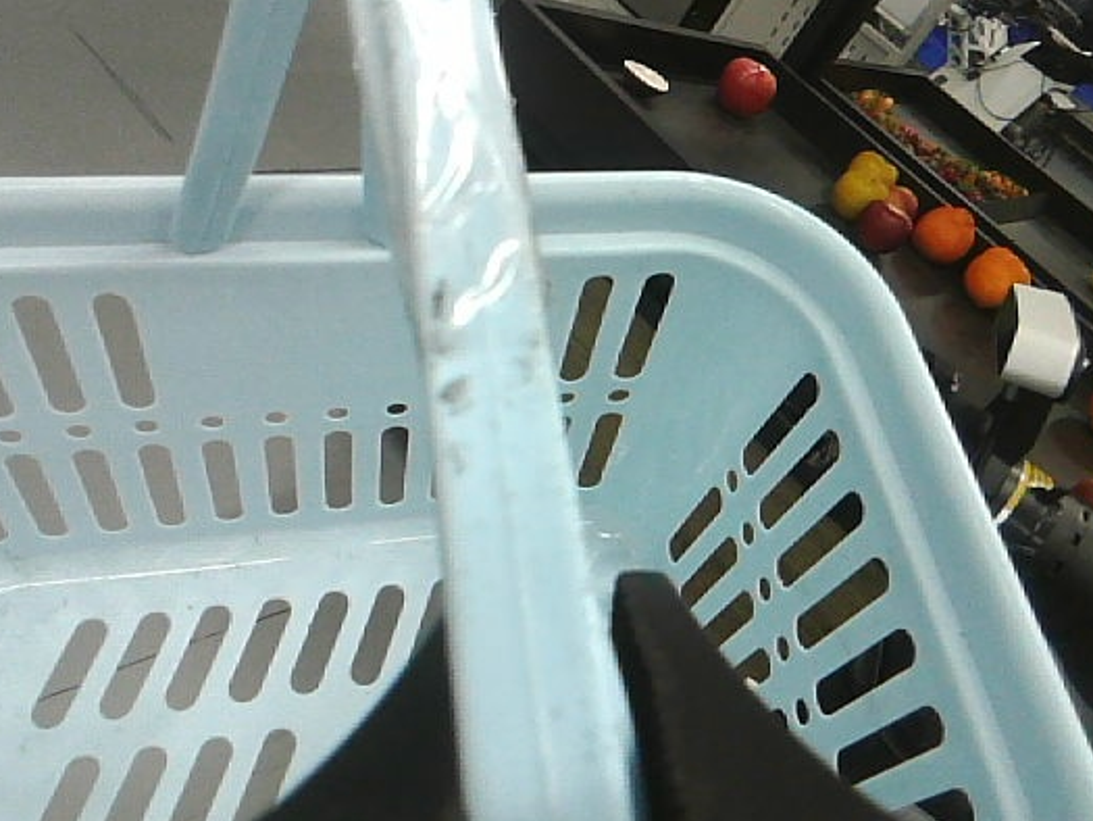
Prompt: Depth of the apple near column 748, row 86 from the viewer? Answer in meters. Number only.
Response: 1.656

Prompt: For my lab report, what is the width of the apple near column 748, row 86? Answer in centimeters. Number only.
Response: 9.1

